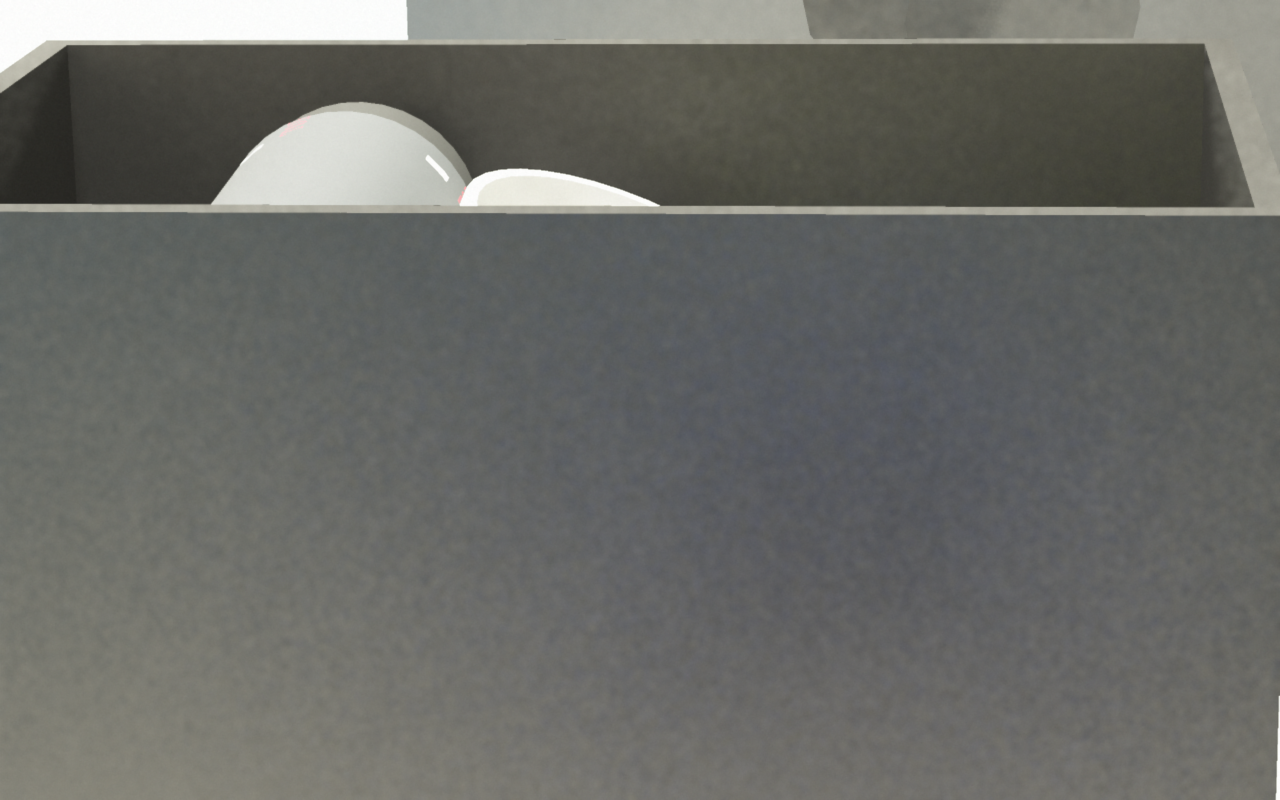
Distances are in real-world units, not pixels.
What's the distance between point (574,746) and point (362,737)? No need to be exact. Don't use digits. four centimetres
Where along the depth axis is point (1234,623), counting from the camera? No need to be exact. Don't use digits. seventy-four centimetres
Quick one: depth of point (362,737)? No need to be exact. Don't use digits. seventy-six centimetres
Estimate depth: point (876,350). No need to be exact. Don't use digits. seventy-three centimetres
